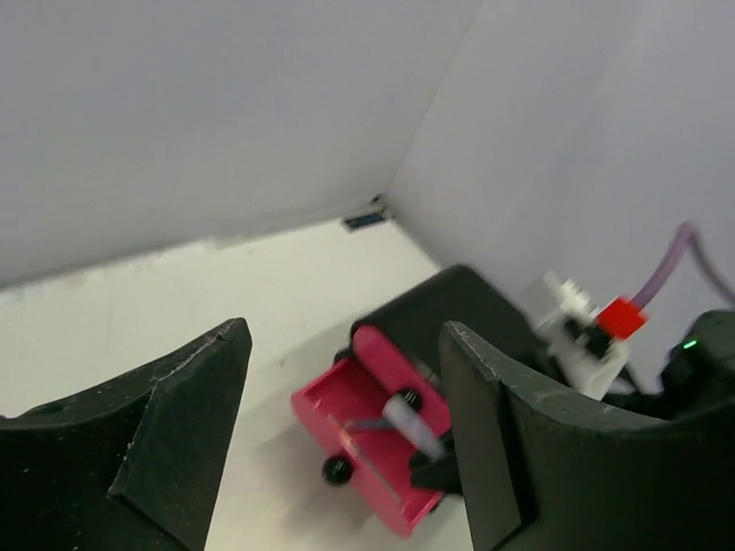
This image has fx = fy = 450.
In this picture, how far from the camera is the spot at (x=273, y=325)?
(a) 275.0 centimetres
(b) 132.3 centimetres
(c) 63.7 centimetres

(c) 63.7 centimetres

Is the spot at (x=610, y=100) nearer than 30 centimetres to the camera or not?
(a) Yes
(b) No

(b) No

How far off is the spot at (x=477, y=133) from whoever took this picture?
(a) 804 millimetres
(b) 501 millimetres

(a) 804 millimetres

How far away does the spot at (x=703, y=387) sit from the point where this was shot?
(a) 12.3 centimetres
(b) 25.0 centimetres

(b) 25.0 centimetres

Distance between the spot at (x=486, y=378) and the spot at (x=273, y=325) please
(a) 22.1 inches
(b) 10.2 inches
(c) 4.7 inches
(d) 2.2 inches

(a) 22.1 inches

